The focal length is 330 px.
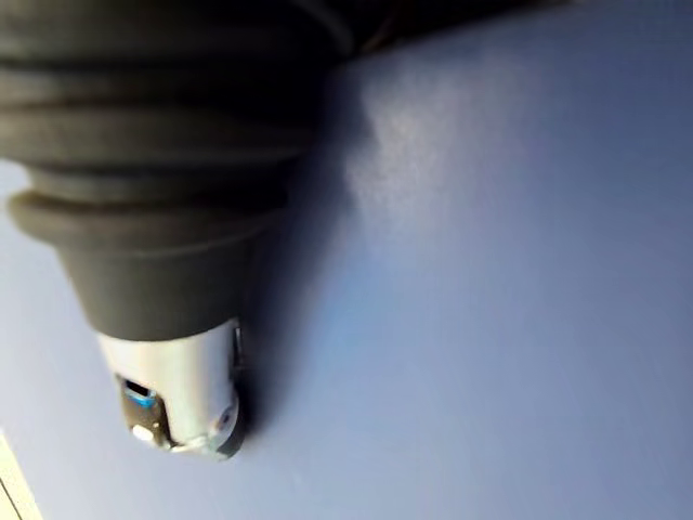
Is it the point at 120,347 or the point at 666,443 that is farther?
the point at 666,443

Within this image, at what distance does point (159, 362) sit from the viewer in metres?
0.07

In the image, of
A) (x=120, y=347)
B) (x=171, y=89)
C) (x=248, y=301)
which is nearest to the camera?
(x=171, y=89)

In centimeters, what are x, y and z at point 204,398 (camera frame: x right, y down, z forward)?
(-3.3, 3.1, 8.2)

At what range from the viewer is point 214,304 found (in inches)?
2.85

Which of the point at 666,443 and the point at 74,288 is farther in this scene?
the point at 666,443

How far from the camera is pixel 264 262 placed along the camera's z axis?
94 mm

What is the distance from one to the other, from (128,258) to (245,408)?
0.289ft

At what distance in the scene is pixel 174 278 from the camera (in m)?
0.07

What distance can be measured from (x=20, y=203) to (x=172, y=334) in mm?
37

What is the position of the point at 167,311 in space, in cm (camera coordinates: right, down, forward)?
(-3.5, 0.8, 6.8)

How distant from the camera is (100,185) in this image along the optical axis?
0.183 feet

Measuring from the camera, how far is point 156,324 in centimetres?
6.9

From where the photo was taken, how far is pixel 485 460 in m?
0.12

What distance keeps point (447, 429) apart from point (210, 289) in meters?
0.11

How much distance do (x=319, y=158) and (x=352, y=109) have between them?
15mm

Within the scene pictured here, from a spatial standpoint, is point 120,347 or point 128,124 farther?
point 120,347

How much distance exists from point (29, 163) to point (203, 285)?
3.5 cm

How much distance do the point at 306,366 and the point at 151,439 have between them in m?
0.07

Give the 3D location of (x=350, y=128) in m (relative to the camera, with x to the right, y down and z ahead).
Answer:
(0.004, -0.040, 0.089)

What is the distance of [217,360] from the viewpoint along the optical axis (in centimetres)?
8.0

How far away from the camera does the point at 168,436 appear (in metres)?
0.08

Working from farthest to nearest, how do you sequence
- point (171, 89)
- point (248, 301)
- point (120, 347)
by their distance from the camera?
point (248, 301) > point (120, 347) > point (171, 89)
